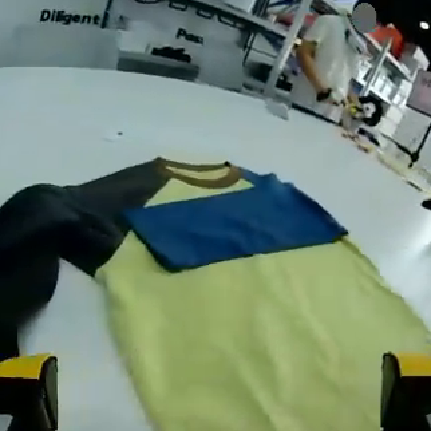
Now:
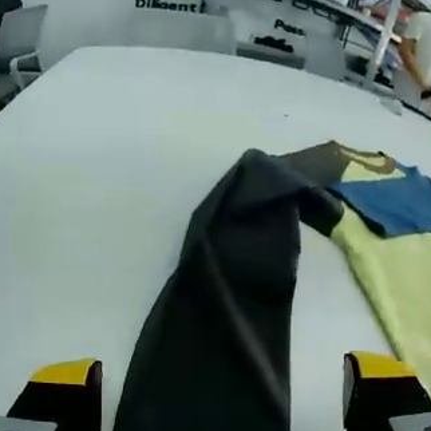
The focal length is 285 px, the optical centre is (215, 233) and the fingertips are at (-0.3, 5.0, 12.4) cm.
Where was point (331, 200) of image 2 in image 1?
[104, 233]
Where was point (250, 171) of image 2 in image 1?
[15, 212]
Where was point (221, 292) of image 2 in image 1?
out of view
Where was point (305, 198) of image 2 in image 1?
[69, 236]
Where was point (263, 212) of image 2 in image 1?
[13, 257]
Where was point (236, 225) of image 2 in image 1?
out of view
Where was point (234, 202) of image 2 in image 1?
out of view
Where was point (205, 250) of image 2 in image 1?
out of view
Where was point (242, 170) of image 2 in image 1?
[9, 212]
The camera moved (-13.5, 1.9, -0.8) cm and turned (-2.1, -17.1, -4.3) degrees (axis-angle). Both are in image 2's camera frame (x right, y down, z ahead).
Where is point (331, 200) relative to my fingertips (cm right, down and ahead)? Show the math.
In image 1: (104, 233)
Lens distortion: too large to triangulate
Depth by eye ≈ 25.4 cm
Right of the camera ≈ 11.0 cm
Down from the camera ≈ -3.2 cm
Offset = (right, down, depth) − fingertips = (11.0, -3.2, 25.4) − (-0.3, 5.0, 12.4) = (11.3, -8.2, 13.0) cm
Is that point where the fingertips would close? no
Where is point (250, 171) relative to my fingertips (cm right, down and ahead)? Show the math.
In image 1: (15, 212)
Lens distortion: too large to triangulate
Depth by eye ≈ 24.4 cm
Right of the camera = (x − centre x) × depth ÷ focal length = (250 − 215) × 24.4 ÷ 285 = 3.0 cm
Down from the camera = (y − centre y) × depth ÷ focal length = (171 − 233) × 24.4 ÷ 285 = -5.3 cm
Offset = (right, down, depth) − fingertips = (3.0, -5.3, 24.4) − (-0.3, 5.0, 12.4) = (3.3, -10.3, 12.0) cm
Is that point where the fingertips would close? no
